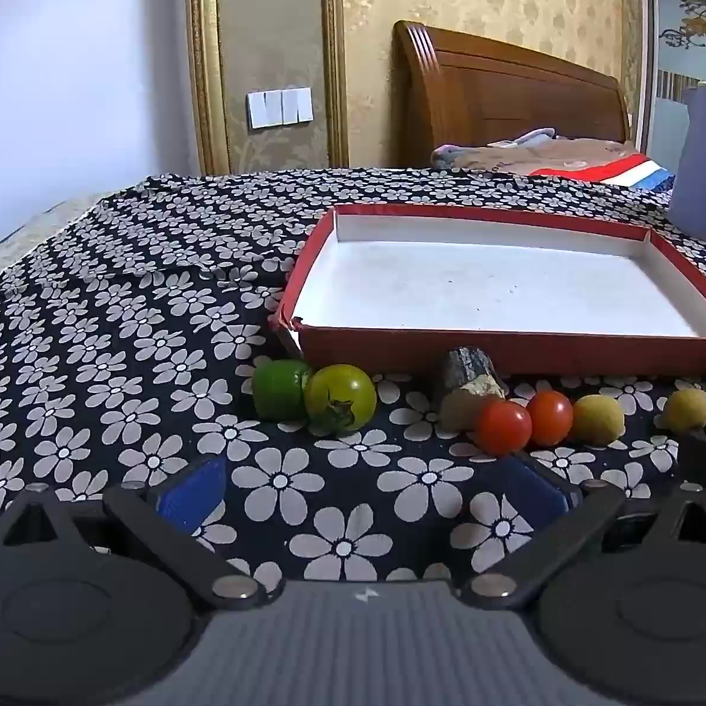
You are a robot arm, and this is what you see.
For a two-finger grasp, how wide is the green tomato at pixel x=338, y=394? Round it. Write numbers in words. Three centimetres
